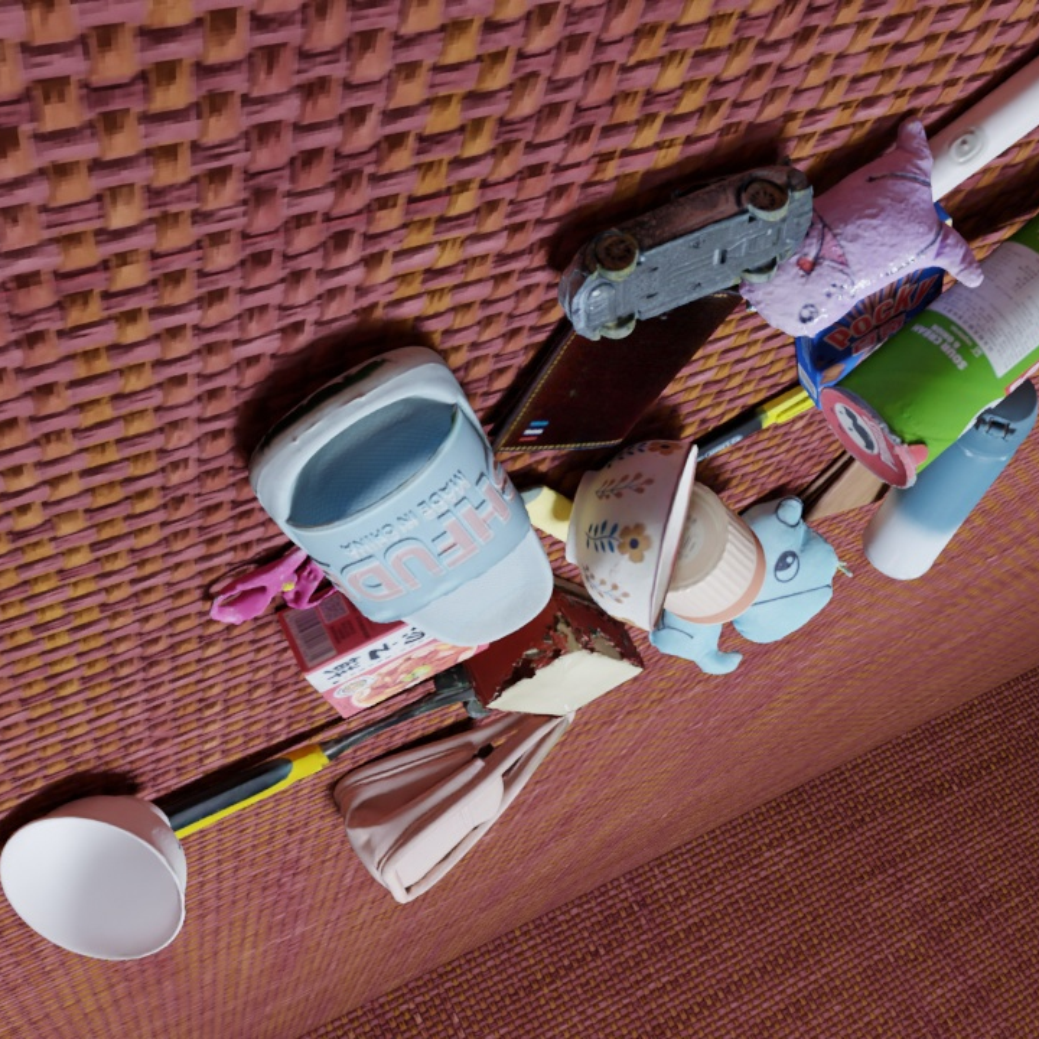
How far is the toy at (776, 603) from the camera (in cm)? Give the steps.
Opposite edges: (798, 498), (673, 656)
Physical span parallel to the image plane ≈ 15.7 cm
Apparent span = √((798 − 673)² + (656 − 498)²) = 201 px
Focal length ≈ 1320 px
Distance from the camera = focal length × physical span / apparent span = 1320 × 15.7 / 201 = 103.1 cm
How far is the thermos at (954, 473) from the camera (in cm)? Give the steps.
Opposite edges: (1025, 381), (880, 573)
Physical span parallel to the image plane ≈ 18.7 cm
Apparent span = √((1025 − 880)² + (573 − 381)²) = 241 px
Distance from the camera = focal length × physical span / apparent span = 1320 × 18.7 / 241 = 102.4 cm
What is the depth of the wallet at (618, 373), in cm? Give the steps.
Opposite edges: (493, 445), (738, 297)
Physical span parallel to the image plane ≈ 14.3 cm
Apparent span = √((738 − 493)² + (445 − 297)²) = 286 px
Distance from the camera = focal length × physical span / apparent span = 1320 × 14.3 / 286 = 66.0 cm
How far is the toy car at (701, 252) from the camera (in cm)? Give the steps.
Opposite edges: (559, 306), (813, 196)
Physical span parallel to the image plane ≈ 12.0 cm
Apparent span = √((813 − 559)² + (306 − 196)²) = 277 px
Distance from the camera = focal length × physical span / apparent span = 1320 × 12.0 / 277 = 57.2 cm
